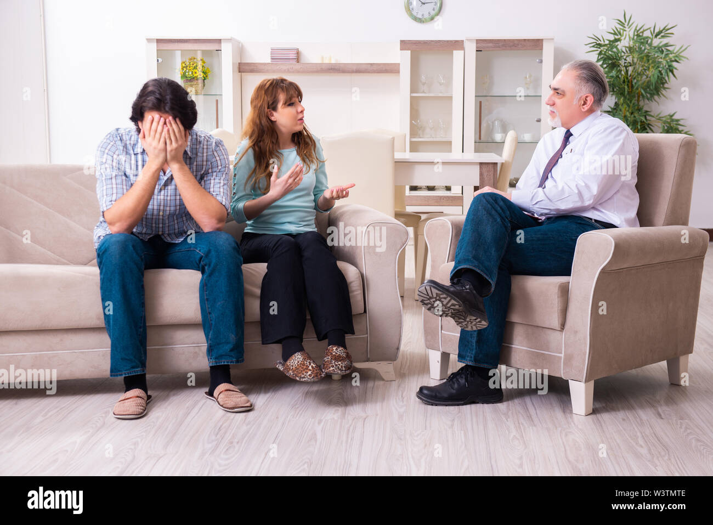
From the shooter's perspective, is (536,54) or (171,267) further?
(536,54)

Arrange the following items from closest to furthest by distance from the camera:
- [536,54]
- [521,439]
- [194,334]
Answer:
[521,439]
[194,334]
[536,54]

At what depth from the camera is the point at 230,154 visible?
398 centimetres

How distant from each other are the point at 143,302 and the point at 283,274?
417 mm

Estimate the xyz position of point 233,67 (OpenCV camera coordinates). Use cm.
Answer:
(-101, -160, 555)

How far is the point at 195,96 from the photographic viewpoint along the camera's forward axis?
18.4ft

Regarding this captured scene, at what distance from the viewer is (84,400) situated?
81.7 inches

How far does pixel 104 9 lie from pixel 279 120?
4241 mm

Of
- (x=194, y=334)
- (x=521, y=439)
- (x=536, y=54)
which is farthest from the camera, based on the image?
(x=536, y=54)

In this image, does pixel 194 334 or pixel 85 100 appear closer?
pixel 194 334

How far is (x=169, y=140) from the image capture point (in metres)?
2.04

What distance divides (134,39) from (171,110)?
14.0 ft

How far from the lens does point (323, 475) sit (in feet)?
5.03

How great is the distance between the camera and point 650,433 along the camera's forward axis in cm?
179

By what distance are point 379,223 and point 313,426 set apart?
700mm

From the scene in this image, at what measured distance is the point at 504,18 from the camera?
224 inches

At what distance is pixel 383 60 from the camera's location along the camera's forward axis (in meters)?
5.73

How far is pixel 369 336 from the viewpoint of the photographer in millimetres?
2193

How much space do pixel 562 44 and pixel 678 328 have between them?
163 inches

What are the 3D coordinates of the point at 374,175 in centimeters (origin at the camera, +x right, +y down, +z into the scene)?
(9, -43, 337)

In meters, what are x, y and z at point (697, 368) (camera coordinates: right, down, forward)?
(1.21, 0.38, 2.39)

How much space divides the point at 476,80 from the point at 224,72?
206 centimetres

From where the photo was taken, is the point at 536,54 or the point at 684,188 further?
the point at 536,54
